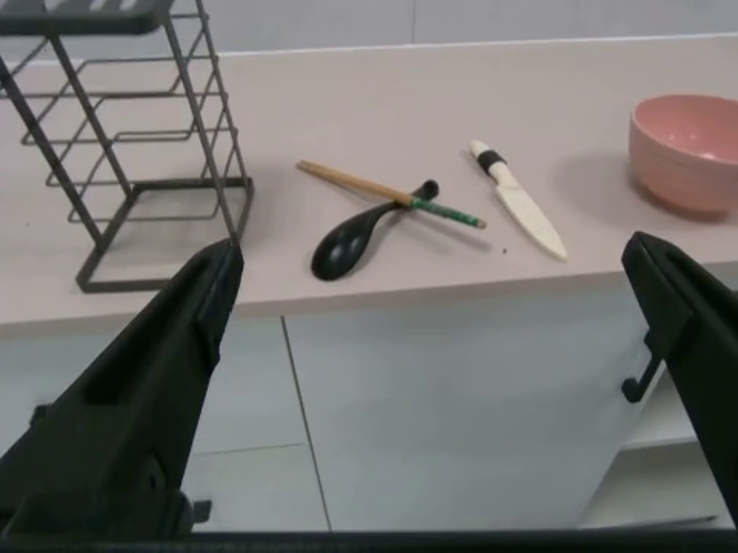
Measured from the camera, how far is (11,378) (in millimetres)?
464

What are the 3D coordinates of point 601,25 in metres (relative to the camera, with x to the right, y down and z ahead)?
(0.408, -0.441, 0.862)

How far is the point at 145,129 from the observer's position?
2.114 feet

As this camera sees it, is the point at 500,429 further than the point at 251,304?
Yes

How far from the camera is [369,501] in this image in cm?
67.9

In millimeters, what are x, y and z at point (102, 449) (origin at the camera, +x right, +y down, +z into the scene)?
(-37, 24, 72)

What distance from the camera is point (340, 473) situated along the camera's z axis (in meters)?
0.616

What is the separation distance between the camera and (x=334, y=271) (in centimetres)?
40.6

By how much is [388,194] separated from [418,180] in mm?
69

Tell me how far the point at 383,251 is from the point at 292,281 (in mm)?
82

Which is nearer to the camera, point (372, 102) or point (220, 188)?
point (220, 188)

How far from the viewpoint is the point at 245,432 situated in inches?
21.24

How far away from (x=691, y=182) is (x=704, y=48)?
61.0 centimetres

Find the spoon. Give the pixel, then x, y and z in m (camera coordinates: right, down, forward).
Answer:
(357, 237), at (-0.009, -0.032, 0.414)

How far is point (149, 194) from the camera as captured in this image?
0.520 meters

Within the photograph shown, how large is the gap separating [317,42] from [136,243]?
55.0 cm

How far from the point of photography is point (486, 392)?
1.719ft
